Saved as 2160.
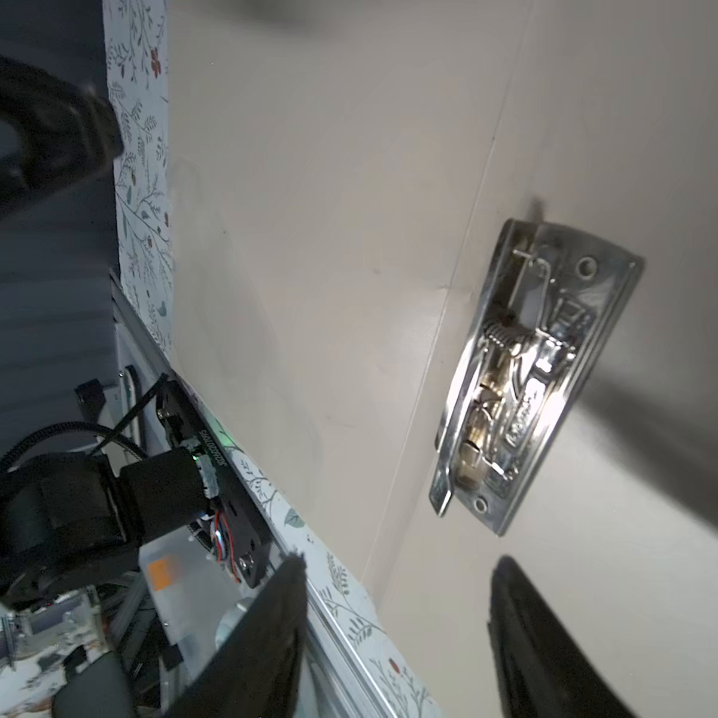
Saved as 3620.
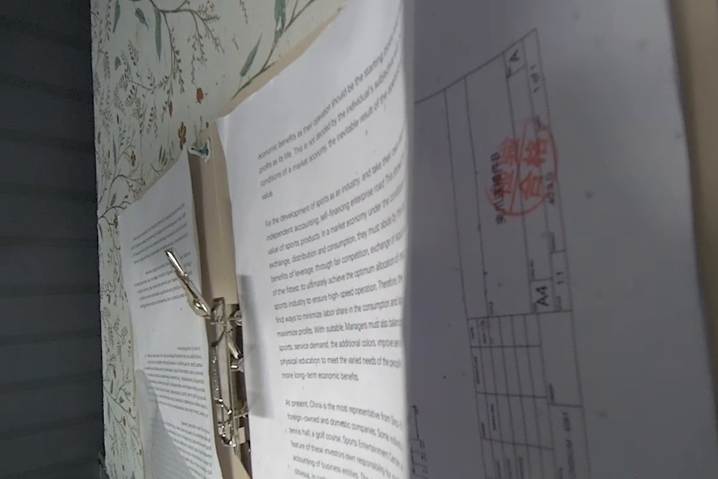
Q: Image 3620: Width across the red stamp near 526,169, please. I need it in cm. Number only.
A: 1.9
